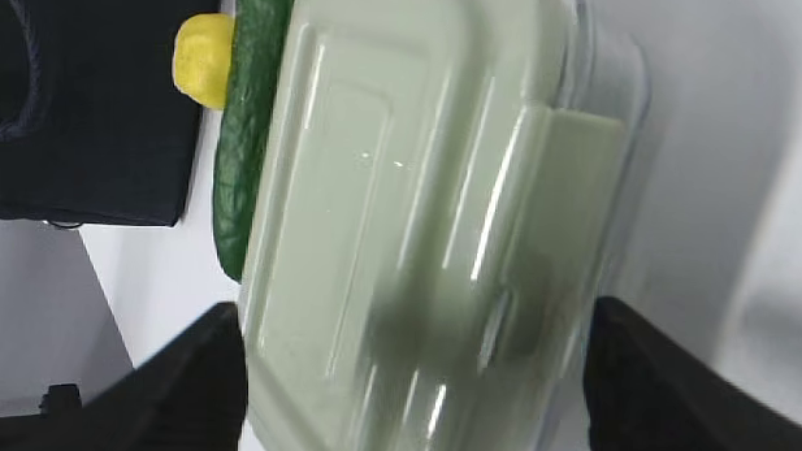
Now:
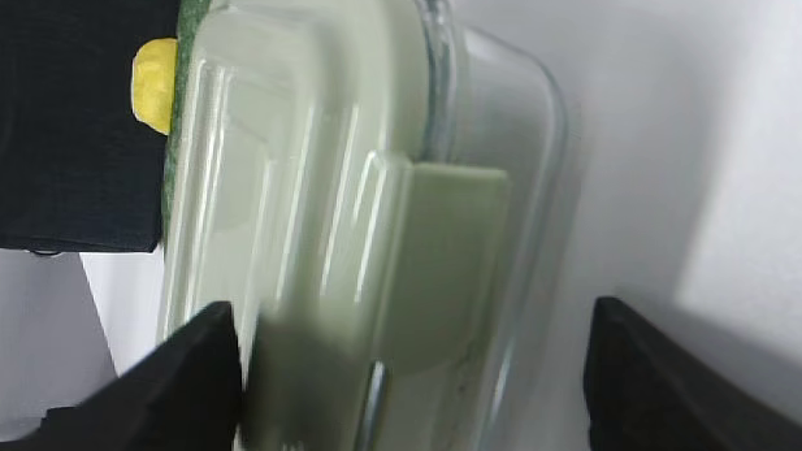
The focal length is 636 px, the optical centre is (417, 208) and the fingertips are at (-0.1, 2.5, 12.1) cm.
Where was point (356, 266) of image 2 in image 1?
[487, 211]
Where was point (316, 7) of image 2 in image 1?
out of view
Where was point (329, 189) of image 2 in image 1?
[465, 137]
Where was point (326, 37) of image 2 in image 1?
[467, 0]
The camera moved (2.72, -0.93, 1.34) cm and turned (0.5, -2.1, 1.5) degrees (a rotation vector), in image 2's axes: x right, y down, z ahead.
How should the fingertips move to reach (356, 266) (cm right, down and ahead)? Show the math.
Same point in image 1: (487, 211)
Lens distortion: small
With the camera's turn undone = (487, 211) rotated by (-0.5, 2.1, -1.5) degrees = (511, 214)
Shift in x = 511 - 356 = 155 px
Pixels from centre = 511 - 417 = 94 px
Depth = (focal length * move right - pixels from centre * move ahead) / shift = (636 * 2.72 - 94 * 1.34) / 155 = (1729.92 - 125.96) / 155 = 1603.96 / 155 = 10.3 cm
Right of the camera = (x - centre x) * depth / focal length = (356 - 417) * 10.3 / 636 = -1.0 cm
Down from the camera = (y - centre y) * depth / focal length = (266 - 208) * 10.3 / 636 = 0.9 cm
Offset = (right, down, depth) - fingertips = (-1.0, 0.9, 10.3) - (-0.1, 2.5, 12.1) = (-0.9, -1.6, -1.8) cm
Between the fingers? no
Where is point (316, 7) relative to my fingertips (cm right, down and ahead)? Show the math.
Same point in image 1: out of view, so can't triangulate
Depth by eye ≈ 11.5 cm
Right of the camera = (x - centre x) * depth / focal length = (316 - 417) * 11.5 / 636 = -1.8 cm
Down from the camera = (y - centre y) * depth / focal length = (7 - 208) * 11.5 / 636 = -3.6 cm
Offset = (right, down, depth) - fingertips = (-1.8, -3.6, 11.5) - (-0.1, 2.5, 12.1) = (-1.7, -6.1, -0.6) cm
Between the fingers? no
